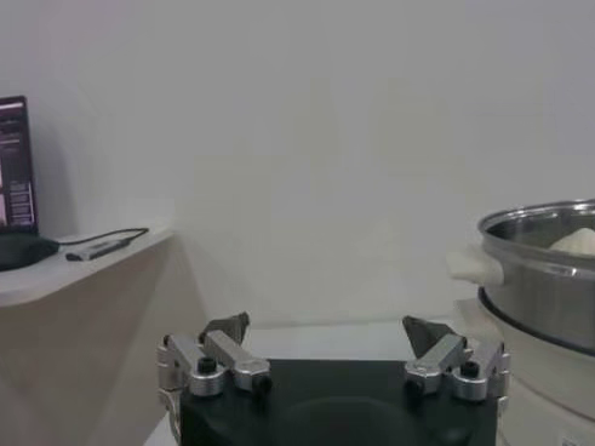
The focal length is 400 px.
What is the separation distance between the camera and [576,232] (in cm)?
42.1

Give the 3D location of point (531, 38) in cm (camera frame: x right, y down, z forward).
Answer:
(36.6, -28.8, 60.5)

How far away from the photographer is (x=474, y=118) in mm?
635

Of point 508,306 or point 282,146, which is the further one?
point 282,146

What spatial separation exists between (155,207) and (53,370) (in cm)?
42.9

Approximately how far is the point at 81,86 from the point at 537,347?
794 millimetres

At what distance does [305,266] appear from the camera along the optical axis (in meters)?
0.72

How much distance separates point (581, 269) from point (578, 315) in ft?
0.11

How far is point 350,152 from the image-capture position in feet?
2.21

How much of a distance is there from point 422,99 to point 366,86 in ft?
0.31

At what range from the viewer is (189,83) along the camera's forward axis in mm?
697

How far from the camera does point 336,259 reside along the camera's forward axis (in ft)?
2.32

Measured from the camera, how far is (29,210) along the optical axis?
709 millimetres

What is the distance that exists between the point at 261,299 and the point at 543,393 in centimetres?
50.8

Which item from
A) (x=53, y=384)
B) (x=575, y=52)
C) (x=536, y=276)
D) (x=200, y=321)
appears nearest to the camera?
(x=536, y=276)

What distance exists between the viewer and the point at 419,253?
68.4 centimetres

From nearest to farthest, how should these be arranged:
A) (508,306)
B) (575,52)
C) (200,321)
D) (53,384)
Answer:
1. (508,306)
2. (575,52)
3. (200,321)
4. (53,384)

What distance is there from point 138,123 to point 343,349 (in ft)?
1.74

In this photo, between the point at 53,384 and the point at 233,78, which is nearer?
the point at 233,78

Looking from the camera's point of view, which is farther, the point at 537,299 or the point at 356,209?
the point at 356,209

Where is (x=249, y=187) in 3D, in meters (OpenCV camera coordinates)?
(-0.085, -0.063, 0.711)

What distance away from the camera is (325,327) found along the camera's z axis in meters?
0.71

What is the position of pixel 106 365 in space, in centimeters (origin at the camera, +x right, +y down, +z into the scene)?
(-39.0, 29.1, 82.2)
